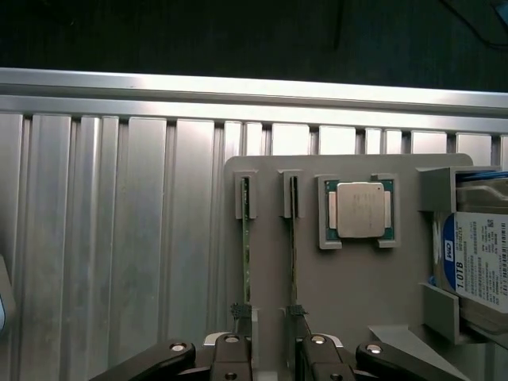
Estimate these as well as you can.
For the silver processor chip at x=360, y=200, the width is 1.5in.
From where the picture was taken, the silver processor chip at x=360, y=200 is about 9.5in away.
